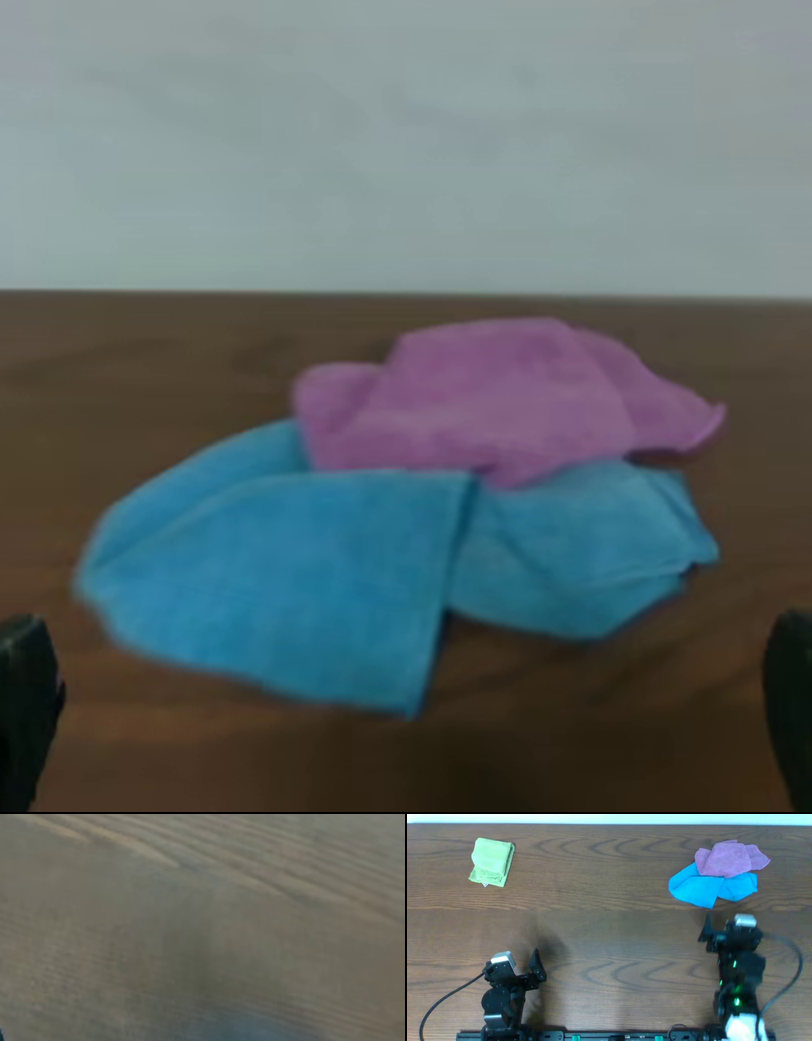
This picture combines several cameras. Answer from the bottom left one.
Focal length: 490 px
What distance separates the bare wood table seen at (x=344, y=910) from the camera?
[A] 193 millimeters
[B] 542 millimeters
[C] 910 millimeters
[D] 323 millimeters
Answer:
[D]
Checking: how far is the surface at (x=183, y=846) from my camera right now?
[A] 53 millimeters
[B] 330 millimeters
[C] 97 millimeters
[D] 179 millimeters
Answer:
[B]
Depth estimate for the surface at (x=6, y=840), please.
[A] 302 millimeters
[B] 146 millimeters
Answer:
[A]
need distance the surface at (x=6, y=840) to the bare wood table seen at (x=344, y=910)
[A] 487 millimeters
[B] 329 millimeters
[C] 222 millimeters
Answer:
[C]
